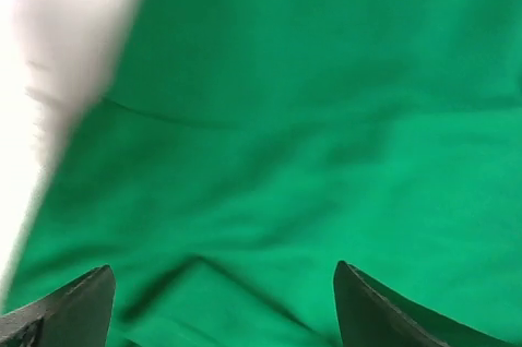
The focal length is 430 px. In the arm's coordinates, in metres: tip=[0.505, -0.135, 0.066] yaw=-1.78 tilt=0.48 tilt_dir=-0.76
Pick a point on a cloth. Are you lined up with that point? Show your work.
Cloth: at (304, 116)
Going straight down, the gripper lands at: (197, 218)
Error right in the picture: about 0.046 m
Error up in the picture: about 0.042 m
Picture right, in the arm's axes = (cos(yaw), sin(yaw)) = (cos(-1.78), sin(-1.78)) = (-0.208, -0.978)
Picture up, in the arm's axes = (-sin(yaw), cos(yaw)) = (0.978, -0.208)
Move = error right * picture right + error up * picture up = 0.046 * (-0.208, -0.978) + 0.042 * (0.978, -0.208) = (0.032, -0.054) m
New position = tip + move = (0.505, -0.135) + (0.032, -0.054) = (0.537, -0.189) m
Distance to move = sqrt(0.032^2 + (-0.054)^2) = 0.063 m
Lined up (within 0.02 m)? 0.063 >= 0.02, so no
